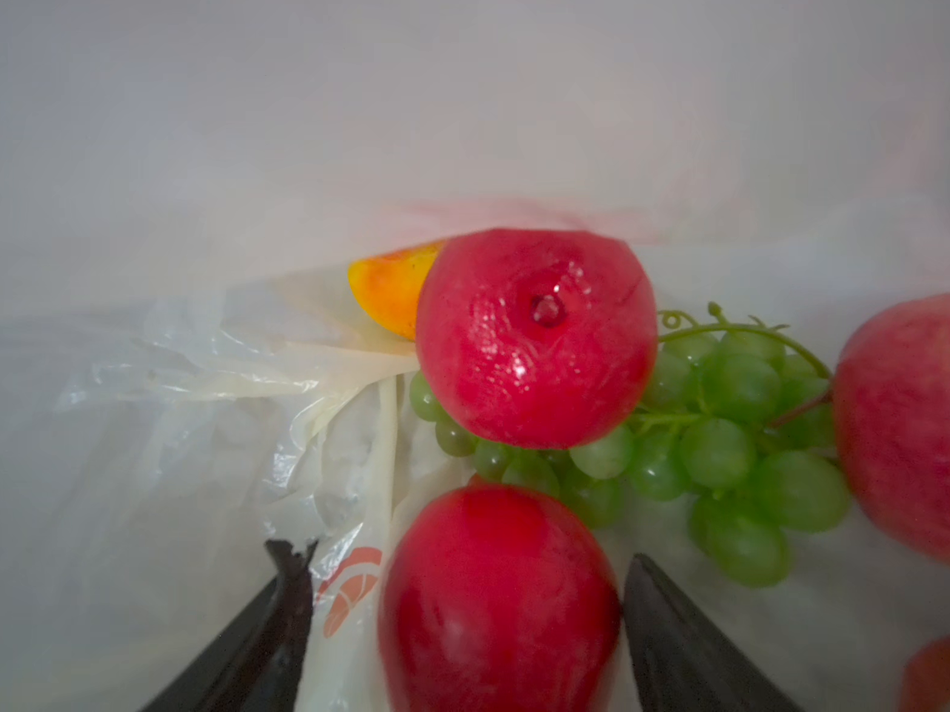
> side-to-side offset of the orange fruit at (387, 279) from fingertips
left 3.1 cm
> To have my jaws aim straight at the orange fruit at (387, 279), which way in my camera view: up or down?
up
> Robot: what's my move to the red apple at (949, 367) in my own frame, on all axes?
right 10.3 cm, up 4.5 cm, forward 1.5 cm
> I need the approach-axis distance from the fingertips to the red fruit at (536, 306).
1.1 cm
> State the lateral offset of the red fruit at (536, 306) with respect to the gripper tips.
right 1.2 cm
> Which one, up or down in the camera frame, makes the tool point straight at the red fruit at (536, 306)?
up
